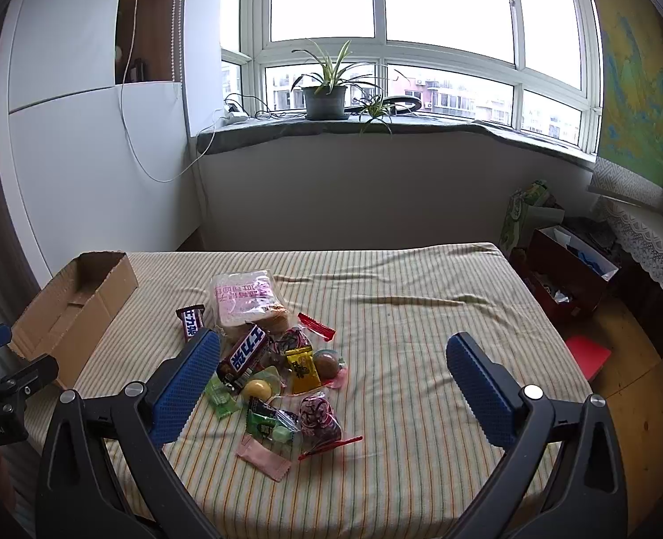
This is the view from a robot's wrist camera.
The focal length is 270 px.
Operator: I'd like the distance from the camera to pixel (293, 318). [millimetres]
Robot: I'd say 342 mm.
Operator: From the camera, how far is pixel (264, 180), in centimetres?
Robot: About 80.3 cm.
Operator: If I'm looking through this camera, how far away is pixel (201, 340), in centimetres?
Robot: 9.4 cm from the camera.
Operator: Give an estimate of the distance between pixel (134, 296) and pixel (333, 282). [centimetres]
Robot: About 33.4 cm apart.
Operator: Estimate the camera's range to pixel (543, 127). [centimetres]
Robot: Approximately 120.8 cm.
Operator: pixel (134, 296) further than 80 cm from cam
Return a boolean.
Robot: false
